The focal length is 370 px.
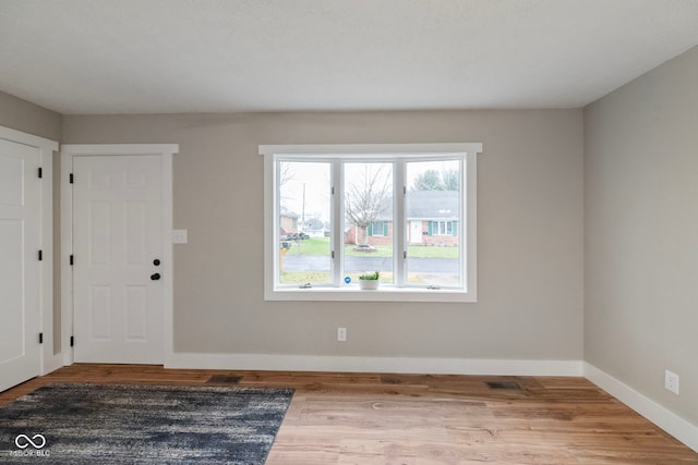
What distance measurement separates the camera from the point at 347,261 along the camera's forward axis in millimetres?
3617

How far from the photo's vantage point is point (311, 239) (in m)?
3.60

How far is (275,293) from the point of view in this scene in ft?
11.2

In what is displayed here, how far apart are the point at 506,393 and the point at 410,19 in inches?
109

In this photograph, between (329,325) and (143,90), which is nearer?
(143,90)

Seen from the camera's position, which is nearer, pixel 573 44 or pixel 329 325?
pixel 573 44

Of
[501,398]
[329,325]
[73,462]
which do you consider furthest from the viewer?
[329,325]

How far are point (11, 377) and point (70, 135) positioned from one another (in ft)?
7.08

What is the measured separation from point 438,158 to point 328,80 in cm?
135

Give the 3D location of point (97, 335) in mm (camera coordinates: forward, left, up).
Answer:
(3559, 2419, -997)

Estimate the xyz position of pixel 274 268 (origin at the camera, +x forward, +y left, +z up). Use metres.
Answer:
(3.46, 0.70, -0.34)

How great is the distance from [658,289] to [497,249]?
114 centimetres

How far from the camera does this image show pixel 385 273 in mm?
3592

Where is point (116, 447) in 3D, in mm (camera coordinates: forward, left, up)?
(2219, 1397, -1289)

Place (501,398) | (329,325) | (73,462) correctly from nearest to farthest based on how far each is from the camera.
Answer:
(73,462), (501,398), (329,325)

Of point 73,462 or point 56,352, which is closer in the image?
point 73,462

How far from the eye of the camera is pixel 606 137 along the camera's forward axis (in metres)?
2.99

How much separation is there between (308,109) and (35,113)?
2345 mm

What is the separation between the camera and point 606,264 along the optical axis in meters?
3.00

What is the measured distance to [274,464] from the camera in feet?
6.77

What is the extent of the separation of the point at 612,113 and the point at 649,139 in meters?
0.46

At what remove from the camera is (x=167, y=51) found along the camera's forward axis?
2.25 meters

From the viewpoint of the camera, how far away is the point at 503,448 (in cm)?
222
